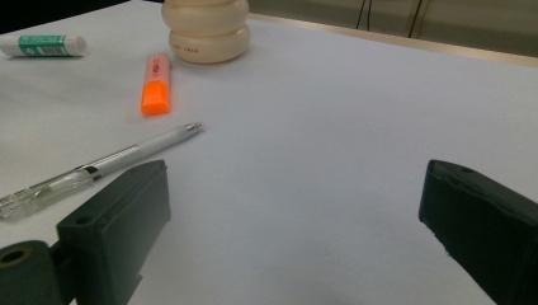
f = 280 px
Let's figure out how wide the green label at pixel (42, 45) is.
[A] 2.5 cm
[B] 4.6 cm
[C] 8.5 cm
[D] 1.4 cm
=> A
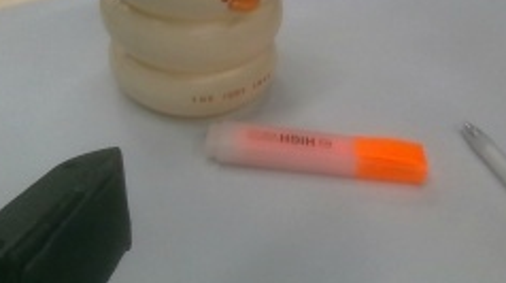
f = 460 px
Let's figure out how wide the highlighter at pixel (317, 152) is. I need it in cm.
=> 2.2 cm
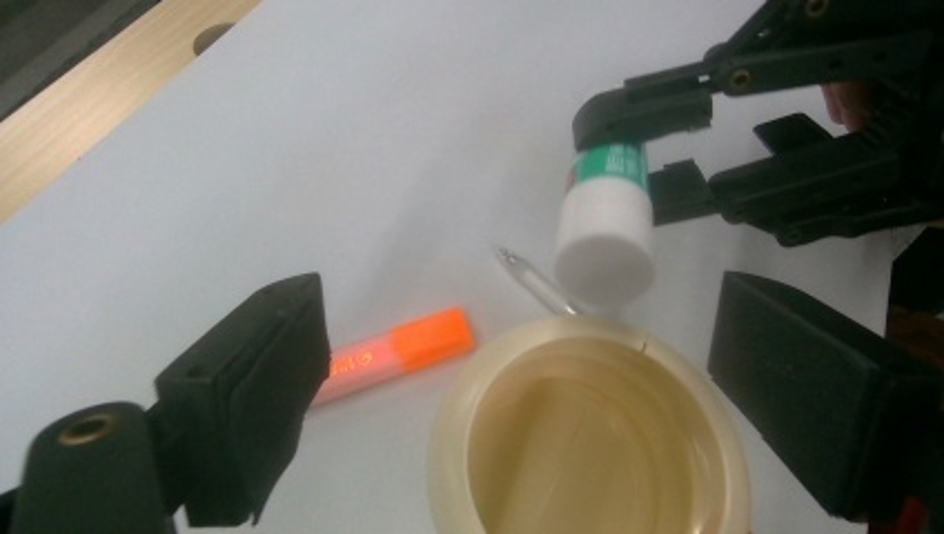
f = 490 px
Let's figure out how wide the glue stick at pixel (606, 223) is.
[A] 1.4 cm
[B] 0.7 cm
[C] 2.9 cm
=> C
